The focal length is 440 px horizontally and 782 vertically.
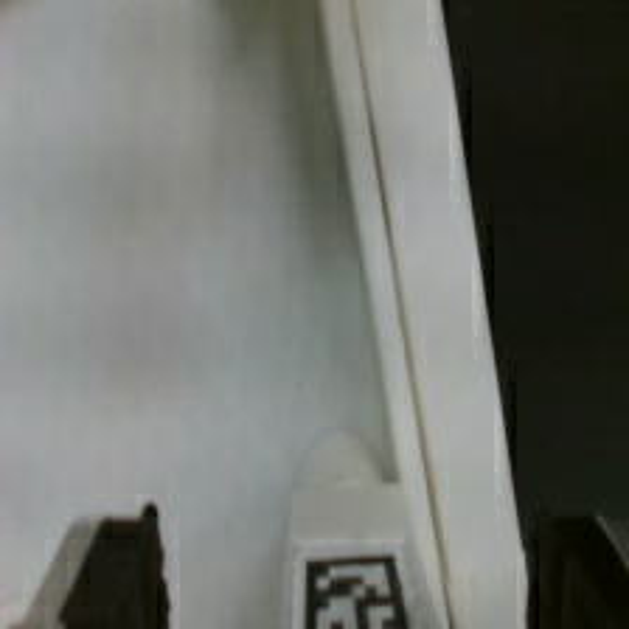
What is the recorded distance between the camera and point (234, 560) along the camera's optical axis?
0.499ft

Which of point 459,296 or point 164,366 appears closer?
point 459,296

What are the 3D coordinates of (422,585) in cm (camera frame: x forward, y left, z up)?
(9.4, -2.2, -3.3)

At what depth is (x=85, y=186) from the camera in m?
0.14

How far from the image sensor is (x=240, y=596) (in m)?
0.15

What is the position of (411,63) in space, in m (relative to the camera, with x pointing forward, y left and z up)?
(0.111, -0.023, 0.035)

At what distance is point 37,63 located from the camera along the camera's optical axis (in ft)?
0.45

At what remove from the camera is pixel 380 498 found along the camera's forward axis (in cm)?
12.0

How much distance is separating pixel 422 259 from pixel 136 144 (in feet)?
0.29

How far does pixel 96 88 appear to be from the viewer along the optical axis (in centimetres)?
13.7

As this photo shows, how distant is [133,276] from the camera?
0.469ft

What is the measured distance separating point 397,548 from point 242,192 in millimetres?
77

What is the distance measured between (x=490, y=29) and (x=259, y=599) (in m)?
0.13

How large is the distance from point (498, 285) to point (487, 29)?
0.147 feet

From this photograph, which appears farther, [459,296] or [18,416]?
[18,416]

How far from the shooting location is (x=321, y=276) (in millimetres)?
142

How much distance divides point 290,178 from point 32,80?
0.08 meters

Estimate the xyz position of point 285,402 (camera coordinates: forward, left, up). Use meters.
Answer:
(0.147, 0.011, -0.017)

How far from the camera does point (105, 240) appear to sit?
0.14m

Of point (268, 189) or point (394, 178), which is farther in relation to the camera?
point (268, 189)
